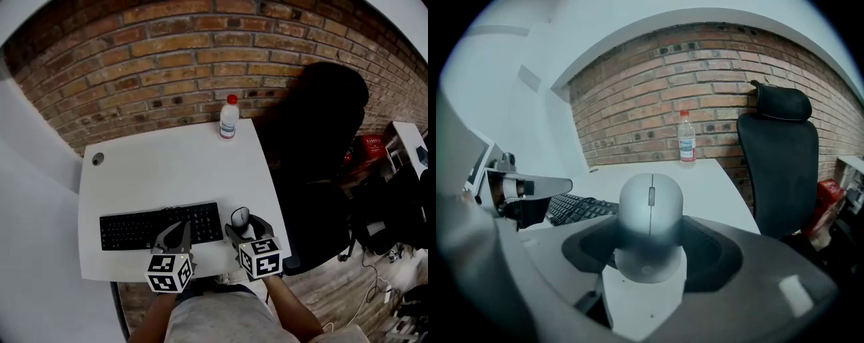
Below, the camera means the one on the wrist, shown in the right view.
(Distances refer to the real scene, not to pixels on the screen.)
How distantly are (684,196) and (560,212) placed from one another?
1.219ft

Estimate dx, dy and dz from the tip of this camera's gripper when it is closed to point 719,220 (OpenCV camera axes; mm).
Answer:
(148, 50, 61)

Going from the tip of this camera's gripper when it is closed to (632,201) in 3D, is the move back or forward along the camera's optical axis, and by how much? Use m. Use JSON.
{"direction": "back", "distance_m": 0.020}

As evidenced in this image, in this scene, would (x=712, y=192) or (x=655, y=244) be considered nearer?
(x=655, y=244)

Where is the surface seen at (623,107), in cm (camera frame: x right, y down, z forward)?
(-14.6, -33.3, 48.9)

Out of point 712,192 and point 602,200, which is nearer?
point 712,192

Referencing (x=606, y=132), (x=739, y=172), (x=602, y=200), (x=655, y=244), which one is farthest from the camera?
(x=606, y=132)

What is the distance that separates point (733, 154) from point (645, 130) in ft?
1.506

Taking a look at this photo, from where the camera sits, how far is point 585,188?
41.0cm

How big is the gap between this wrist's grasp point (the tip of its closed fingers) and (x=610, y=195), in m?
0.261

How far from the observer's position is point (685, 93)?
0.376m

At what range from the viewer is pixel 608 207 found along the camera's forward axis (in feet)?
0.760

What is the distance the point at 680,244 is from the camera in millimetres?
83

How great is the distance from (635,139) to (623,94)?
10.26 inches

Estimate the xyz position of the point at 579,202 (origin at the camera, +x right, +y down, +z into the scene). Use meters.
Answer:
(-0.217, 0.102, 0.267)

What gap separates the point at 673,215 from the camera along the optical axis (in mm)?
83

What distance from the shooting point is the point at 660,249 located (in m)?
0.073

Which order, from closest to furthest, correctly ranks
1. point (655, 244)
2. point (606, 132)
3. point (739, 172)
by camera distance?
point (655, 244) < point (739, 172) < point (606, 132)

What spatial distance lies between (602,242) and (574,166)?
0.808 meters

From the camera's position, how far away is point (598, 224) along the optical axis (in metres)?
0.064

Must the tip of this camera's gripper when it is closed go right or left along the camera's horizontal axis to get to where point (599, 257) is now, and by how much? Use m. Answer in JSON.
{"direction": "left", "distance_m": 0.030}

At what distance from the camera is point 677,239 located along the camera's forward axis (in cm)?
8.1

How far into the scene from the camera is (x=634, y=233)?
0.077 meters

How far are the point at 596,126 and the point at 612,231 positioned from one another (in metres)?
0.684

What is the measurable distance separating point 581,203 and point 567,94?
84.4cm

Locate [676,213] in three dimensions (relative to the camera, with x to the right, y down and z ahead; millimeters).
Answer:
(24, 40, 85)
